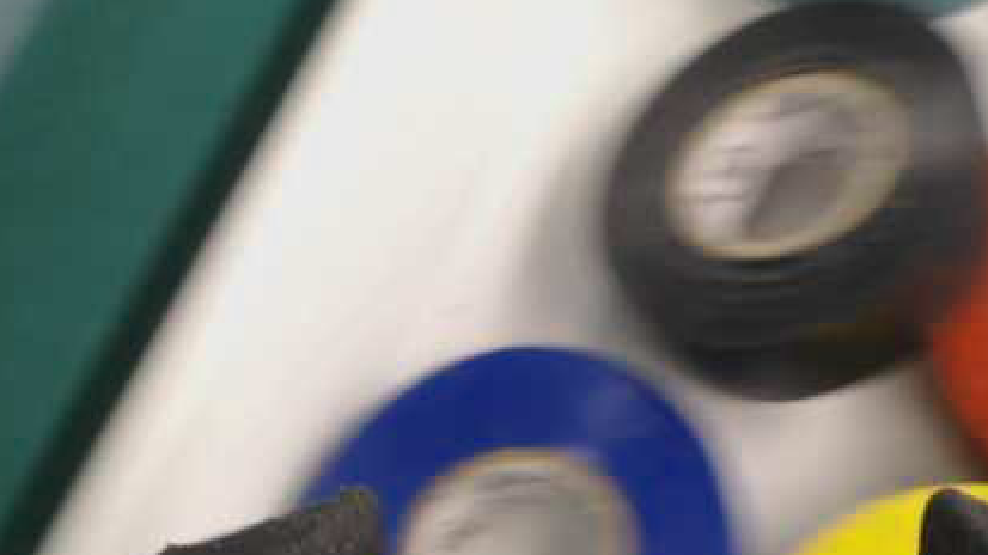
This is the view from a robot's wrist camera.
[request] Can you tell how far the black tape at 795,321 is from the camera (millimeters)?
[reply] The camera is 237 mm from the black tape at 795,321.
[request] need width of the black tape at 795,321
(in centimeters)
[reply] Probably around 6.3 cm.
